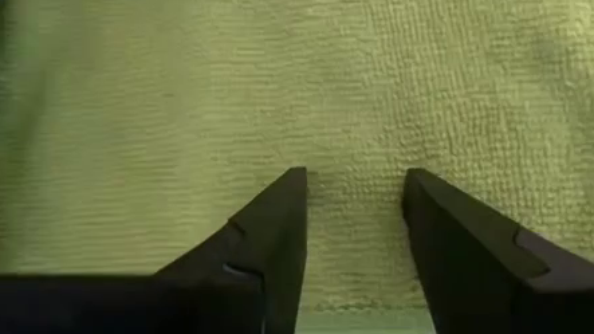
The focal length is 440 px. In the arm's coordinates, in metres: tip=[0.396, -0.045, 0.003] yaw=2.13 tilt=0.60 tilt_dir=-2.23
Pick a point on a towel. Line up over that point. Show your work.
Towel: at (358, 20)
Spot straight below the gripper: (363, 182)
Offset right in the image ~ -0.001 m
Offset up in the image ~ 0.044 m
Image right, in the arm's axes = (cos(yaw), sin(yaw)) = (cos(2.13), sin(2.13)) = (-0.531, 0.848)
Image up, in the arm's axes = (-sin(yaw), cos(yaw)) = (-0.848, -0.531)
Move = offset right * image right + offset up * image up = -0.001 * (-0.531, 0.848) + 0.044 * (-0.848, -0.531) = (-0.037, -0.024) m
New position = tip + move = (0.396, -0.045) + (-0.037, -0.024) = (0.359, -0.069) m
Length of the move = sqrt((-0.037)**2 + (-0.024)**2) = 0.044 m
Lined up to begin with (within 0.02 m)? 0.044 >= 0.02, so no
